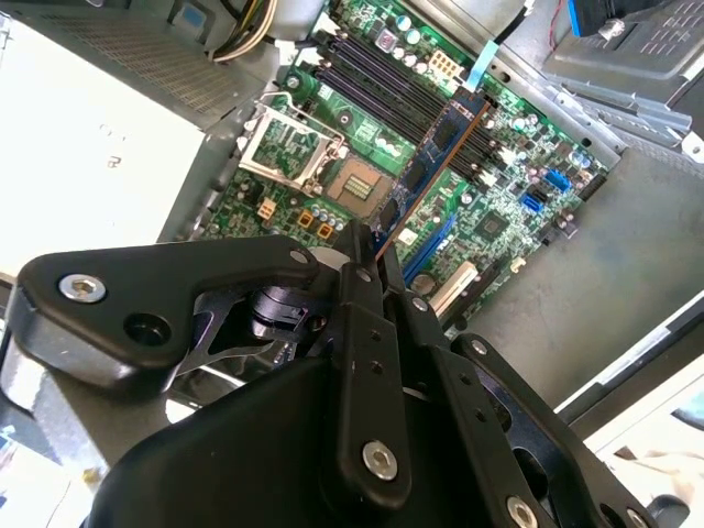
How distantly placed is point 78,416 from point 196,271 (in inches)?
1.34

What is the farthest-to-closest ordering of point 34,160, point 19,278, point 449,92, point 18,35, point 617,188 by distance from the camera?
point 617,188, point 449,92, point 34,160, point 18,35, point 19,278

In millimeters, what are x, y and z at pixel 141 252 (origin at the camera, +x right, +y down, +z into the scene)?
(-41, -2, 85)

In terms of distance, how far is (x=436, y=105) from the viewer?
30.6 centimetres

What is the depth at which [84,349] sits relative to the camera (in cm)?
6.4

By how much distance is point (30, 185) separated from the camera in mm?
190

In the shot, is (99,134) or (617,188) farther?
(617,188)

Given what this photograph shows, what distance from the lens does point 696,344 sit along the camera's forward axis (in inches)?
8.40

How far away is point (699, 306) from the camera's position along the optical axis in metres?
0.22

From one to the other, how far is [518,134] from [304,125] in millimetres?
158

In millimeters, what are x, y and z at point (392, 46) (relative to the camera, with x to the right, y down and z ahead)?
(27, -143, 285)

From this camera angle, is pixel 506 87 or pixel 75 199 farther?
pixel 506 87

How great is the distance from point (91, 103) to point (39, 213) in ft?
0.20

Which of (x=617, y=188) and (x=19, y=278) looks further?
(x=617, y=188)

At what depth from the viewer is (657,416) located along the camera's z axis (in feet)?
0.73

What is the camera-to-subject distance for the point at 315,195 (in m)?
0.34

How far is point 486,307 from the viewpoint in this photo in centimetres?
39.7

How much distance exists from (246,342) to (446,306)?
289 mm

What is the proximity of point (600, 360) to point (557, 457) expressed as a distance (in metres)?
0.21

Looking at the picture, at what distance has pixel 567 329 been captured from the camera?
30.5 centimetres

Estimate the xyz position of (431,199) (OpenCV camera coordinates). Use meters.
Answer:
(0.064, -0.051, 0.347)

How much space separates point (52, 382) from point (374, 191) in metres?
0.29

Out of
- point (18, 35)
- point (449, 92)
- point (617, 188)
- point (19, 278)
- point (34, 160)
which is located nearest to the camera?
point (19, 278)
